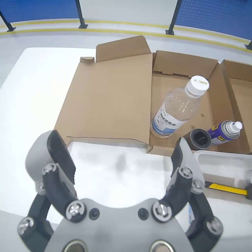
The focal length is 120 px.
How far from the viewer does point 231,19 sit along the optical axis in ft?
5.515

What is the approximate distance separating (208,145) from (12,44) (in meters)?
2.869

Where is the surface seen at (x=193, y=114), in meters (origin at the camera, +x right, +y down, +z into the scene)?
(0.126, -0.022, 0.224)

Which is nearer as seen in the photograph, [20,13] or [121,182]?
[121,182]

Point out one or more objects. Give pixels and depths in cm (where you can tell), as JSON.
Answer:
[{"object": "clear bottle", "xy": [179, 107]}, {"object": "small blue-and-yellow spray can", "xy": [224, 133], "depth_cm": 25.3}]

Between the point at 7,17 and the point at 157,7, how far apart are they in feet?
8.636

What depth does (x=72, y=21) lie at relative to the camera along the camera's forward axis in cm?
195.7

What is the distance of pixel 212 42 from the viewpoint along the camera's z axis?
1863mm

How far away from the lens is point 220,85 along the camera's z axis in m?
0.365

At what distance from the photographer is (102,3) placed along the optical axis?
1697mm

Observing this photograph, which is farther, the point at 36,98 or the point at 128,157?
the point at 36,98

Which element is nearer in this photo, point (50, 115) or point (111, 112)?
point (111, 112)

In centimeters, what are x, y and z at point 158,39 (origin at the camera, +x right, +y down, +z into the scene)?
(50.1, -134.1, 183.3)

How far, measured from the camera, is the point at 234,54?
1.807 m

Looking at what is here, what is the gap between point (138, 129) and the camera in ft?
0.925

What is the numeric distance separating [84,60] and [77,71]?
49 millimetres

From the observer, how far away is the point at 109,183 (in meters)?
0.283
